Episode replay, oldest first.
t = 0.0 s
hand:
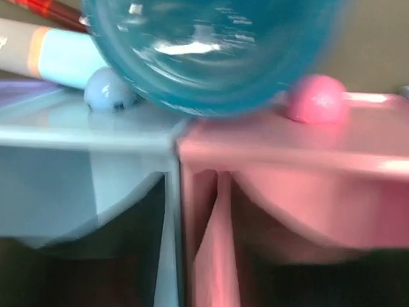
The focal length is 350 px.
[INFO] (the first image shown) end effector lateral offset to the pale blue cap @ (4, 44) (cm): left: 8.7
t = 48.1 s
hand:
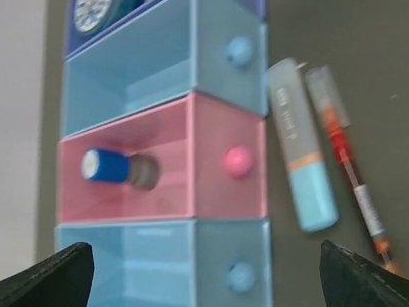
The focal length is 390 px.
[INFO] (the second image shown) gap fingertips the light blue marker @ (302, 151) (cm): 12.5
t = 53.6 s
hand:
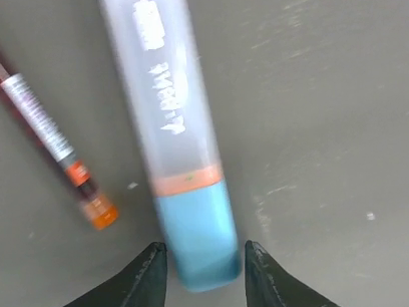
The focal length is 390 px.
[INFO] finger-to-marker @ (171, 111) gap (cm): 5.7
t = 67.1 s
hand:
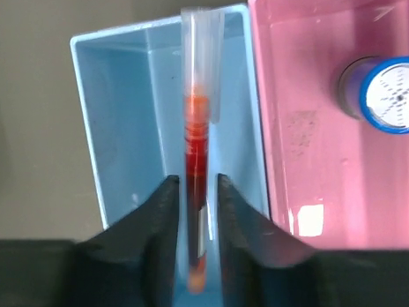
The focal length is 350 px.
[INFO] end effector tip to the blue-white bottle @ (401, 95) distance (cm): 8.4
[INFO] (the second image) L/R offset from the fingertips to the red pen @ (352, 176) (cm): right: 8.8
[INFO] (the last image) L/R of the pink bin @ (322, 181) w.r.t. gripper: right
